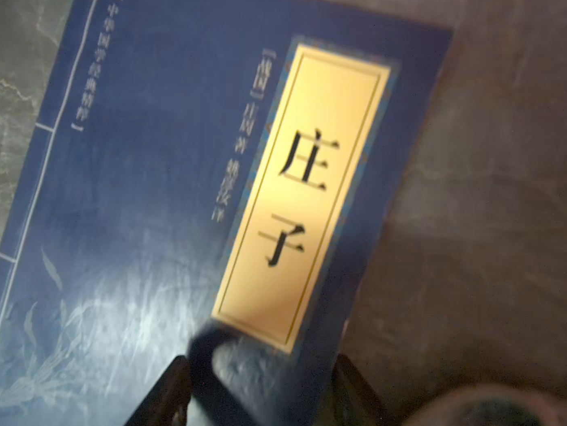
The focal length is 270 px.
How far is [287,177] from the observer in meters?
0.09

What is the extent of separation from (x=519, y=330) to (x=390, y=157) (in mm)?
73

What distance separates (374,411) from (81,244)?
10.8 cm

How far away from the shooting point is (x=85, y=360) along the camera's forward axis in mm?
96

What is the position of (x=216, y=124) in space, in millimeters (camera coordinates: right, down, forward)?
(-24, -29, 95)

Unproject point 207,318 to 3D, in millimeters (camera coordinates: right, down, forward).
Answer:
(-27, 35, 94)

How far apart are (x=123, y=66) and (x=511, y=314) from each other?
16.1cm

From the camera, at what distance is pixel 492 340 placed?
102mm

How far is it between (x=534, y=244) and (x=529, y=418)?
5.6cm

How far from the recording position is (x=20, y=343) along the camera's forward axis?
9.7 cm

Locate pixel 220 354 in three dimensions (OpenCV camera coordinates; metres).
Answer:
(-0.023, 0.046, 0.093)

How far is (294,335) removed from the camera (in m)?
0.09

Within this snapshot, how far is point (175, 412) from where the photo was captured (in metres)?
0.08

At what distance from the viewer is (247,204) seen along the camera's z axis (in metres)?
0.09

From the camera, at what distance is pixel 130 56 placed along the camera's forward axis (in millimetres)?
97

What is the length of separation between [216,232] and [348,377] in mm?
59

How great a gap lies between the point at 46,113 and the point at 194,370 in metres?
0.11

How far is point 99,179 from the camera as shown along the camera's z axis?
3.80 inches
